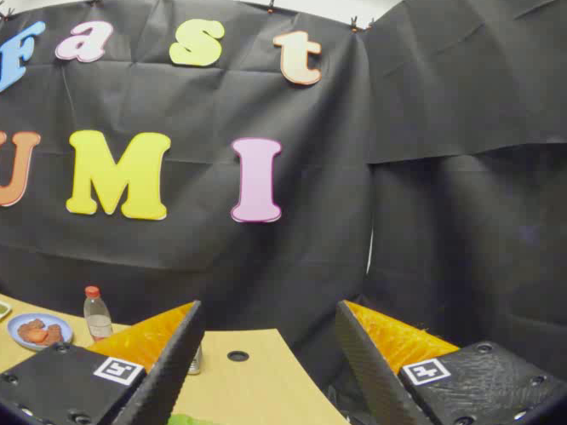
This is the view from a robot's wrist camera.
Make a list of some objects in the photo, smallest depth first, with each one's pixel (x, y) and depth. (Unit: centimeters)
1. plastic bottle: [96, 313]; 43.9 cm
2. pink letter: [87, 43]; 74.7 cm
3. yellow letter: [137, 171]; 81.4 cm
4. yellow letter: [197, 43]; 89.3 cm
5. pink letter: [255, 203]; 90.0 cm
6. orange letter: [296, 46]; 97.8 cm

